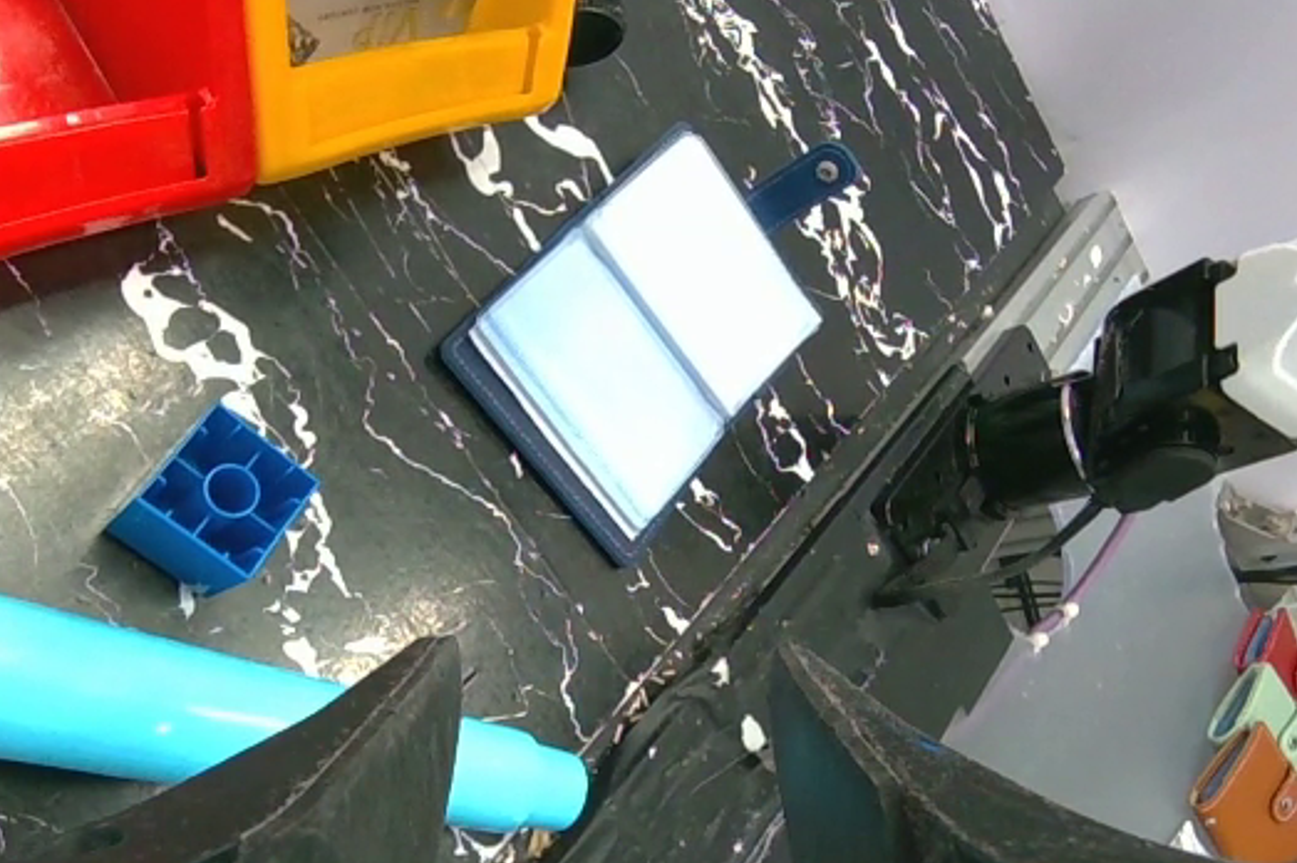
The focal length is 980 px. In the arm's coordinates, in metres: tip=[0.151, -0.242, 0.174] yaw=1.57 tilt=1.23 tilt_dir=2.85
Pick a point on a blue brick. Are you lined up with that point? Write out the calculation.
Blue brick: pixel (209, 519)
Going straight down, the gripper lands at: (254, 720)
Offset right in the picture: about -0.029 m
Offset up in the picture: about 0.044 m
Picture right, in the arm's axes = (cos(yaw), sin(yaw)) = (cos(1.57), sin(1.57)) = (0.001, 1.000)
Picture up, in the arm's axes = (-sin(yaw), cos(yaw)) = (-1.000, 0.001)
Move = offset right * picture right + offset up * picture up = -0.029 * (0.001, 1.000) + 0.044 * (-1.000, 0.001) = (-0.044, -0.029) m
Goal = tip + move = (0.151, -0.242) + (-0.044, -0.029) = (0.107, -0.271) m
Distance to move = sqrt((-0.044)^2 + (-0.029)^2) = 0.053 m
Lined up (within 0.02 m)? 0.053 >= 0.02, so no
